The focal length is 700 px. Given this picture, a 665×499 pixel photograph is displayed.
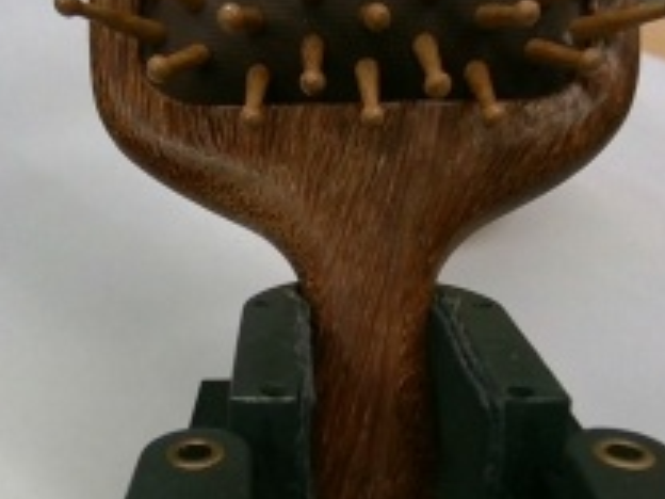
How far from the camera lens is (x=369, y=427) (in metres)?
0.08

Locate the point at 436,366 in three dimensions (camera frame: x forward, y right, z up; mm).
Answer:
(86, 13, -15)

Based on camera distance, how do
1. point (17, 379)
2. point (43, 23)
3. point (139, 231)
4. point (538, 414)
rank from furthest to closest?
point (43, 23) → point (139, 231) → point (17, 379) → point (538, 414)

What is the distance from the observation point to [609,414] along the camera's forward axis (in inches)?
8.69

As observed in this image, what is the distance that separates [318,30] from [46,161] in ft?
0.83

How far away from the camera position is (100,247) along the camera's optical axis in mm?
269

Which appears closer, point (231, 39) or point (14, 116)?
point (231, 39)

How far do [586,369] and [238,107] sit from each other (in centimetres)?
18.4

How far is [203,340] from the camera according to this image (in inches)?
9.36

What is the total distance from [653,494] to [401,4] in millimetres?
62

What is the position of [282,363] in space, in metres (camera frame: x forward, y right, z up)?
(0.075, -0.005, -0.012)

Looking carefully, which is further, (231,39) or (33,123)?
(33,123)

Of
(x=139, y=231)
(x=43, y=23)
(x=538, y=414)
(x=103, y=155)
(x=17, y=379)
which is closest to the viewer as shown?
(x=538, y=414)

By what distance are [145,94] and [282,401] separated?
0.138 ft

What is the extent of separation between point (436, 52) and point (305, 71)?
0.02 metres

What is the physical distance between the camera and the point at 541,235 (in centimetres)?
27.9

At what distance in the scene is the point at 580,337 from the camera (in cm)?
24.3

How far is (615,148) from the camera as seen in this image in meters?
0.32

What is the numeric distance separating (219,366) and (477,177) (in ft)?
0.52

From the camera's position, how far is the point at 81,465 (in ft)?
0.66

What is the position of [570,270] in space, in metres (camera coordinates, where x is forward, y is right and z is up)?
(0.266, 0.090, -0.008)

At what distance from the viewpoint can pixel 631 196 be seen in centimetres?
29.7

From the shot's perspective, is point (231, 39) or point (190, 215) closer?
point (231, 39)
